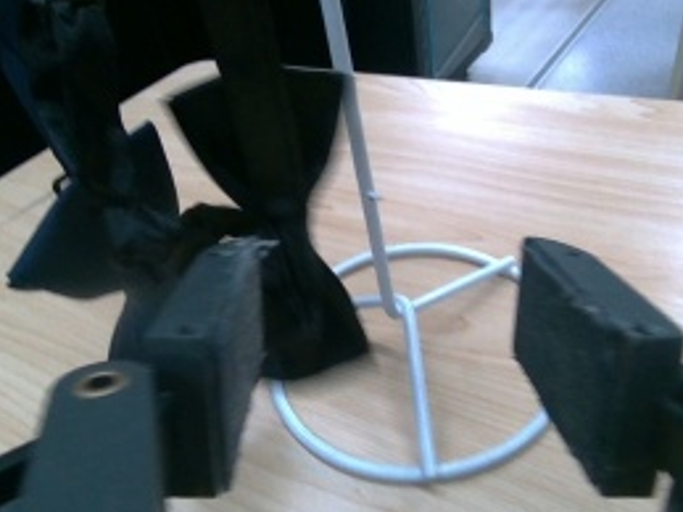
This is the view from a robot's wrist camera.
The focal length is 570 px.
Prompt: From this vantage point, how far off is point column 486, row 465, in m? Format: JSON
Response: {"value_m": 0.213}

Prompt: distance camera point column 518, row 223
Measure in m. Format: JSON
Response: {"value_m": 0.320}

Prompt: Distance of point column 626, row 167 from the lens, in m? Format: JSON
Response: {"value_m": 0.342}

